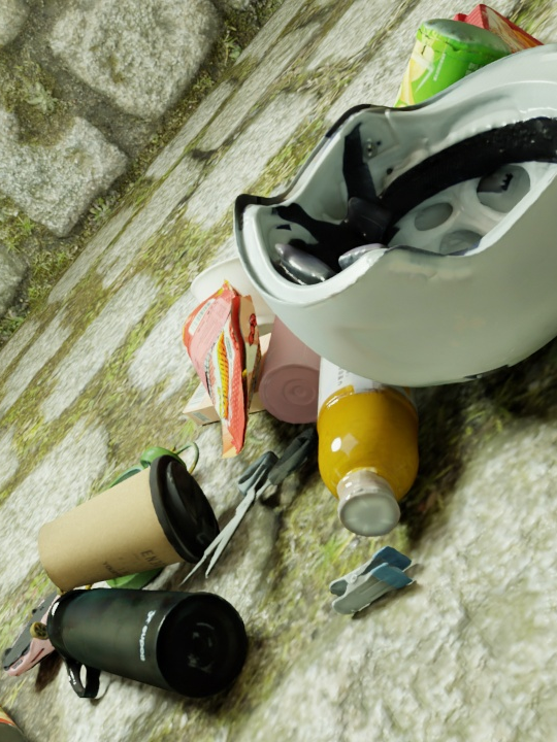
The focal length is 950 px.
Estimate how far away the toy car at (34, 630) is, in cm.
93.2
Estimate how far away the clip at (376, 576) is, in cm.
56.5
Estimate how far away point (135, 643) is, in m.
0.691
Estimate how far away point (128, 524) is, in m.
0.739
